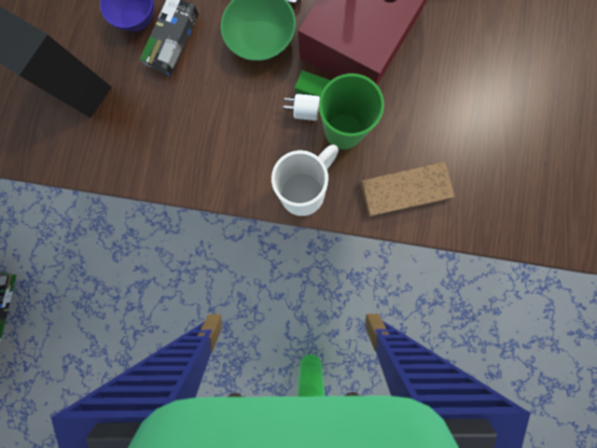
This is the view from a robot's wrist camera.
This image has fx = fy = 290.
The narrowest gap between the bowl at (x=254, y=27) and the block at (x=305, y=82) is 39 mm.
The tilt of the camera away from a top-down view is 5°.
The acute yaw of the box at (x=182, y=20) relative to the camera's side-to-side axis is 68°.
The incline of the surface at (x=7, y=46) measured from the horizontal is 0°.
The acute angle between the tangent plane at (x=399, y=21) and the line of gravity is 90°.
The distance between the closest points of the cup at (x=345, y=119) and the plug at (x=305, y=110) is 12 mm.
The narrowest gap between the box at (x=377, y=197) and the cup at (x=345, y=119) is 53 mm.
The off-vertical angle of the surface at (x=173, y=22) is 90°.
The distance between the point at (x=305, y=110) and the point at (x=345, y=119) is 66 mm.
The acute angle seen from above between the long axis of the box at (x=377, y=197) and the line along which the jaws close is 12°.
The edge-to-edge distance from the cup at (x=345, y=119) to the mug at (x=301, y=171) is 12 mm.
